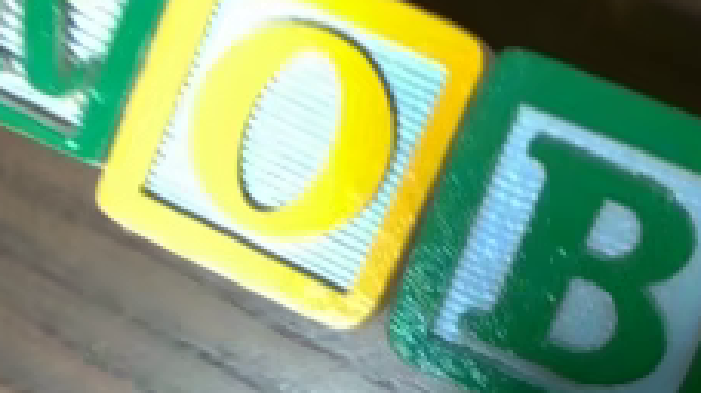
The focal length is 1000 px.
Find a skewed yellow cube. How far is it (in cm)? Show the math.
Location: (308, 78)
Opposite edges: (144, 67), (426, 189)
Span in pixels = sqrt((426 - 144)**2 + (189 - 67)**2) = 307 px
Actual span ~ 2.9 cm
Distance from the camera = focal length * actual span / span in pixels = 1000 * 2.9 / 307 = 9.4 cm
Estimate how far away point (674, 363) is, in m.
0.088
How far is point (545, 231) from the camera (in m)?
0.088
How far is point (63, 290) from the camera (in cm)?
12.9
